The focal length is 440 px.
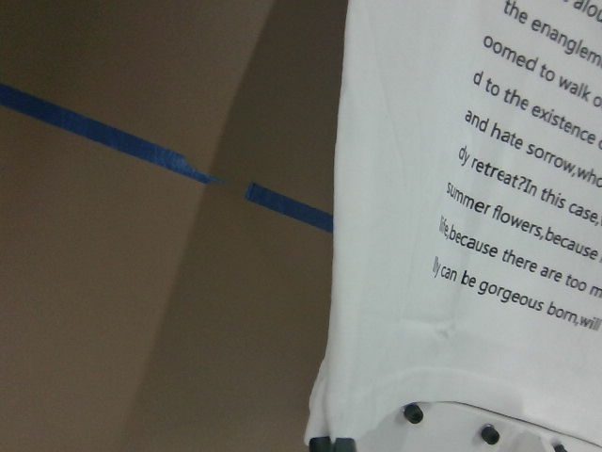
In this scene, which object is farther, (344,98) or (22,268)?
(22,268)

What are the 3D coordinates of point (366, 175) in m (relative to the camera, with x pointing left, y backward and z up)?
(-0.027, -0.185, 0.022)

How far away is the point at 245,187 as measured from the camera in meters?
0.245

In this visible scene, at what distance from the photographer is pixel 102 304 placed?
0.782 ft

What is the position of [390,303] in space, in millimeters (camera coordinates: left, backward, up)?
(-42, -208, -36)

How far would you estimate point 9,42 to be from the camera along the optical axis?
8.32 inches

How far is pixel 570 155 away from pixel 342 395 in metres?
0.198

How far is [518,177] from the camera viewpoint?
0.823ft

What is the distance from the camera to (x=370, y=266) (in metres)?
0.185

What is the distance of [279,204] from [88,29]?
13.1 centimetres

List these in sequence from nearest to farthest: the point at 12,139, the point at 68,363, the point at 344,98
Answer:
the point at 344,98 → the point at 12,139 → the point at 68,363

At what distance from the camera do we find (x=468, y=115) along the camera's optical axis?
0.237m

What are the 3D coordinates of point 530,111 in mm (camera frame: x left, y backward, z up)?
(-130, -247, 66)

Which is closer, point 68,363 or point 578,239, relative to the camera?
point 68,363

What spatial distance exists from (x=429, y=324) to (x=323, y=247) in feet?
0.242

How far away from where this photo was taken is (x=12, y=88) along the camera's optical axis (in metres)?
0.214

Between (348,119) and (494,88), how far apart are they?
108mm

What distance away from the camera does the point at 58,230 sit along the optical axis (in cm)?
22.8

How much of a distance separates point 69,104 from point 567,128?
0.274 m

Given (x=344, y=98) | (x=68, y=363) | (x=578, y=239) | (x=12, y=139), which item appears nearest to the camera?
(x=344, y=98)

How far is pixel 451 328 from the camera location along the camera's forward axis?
25.2 centimetres

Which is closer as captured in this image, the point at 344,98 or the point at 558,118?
the point at 344,98

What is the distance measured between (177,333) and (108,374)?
0.142 ft
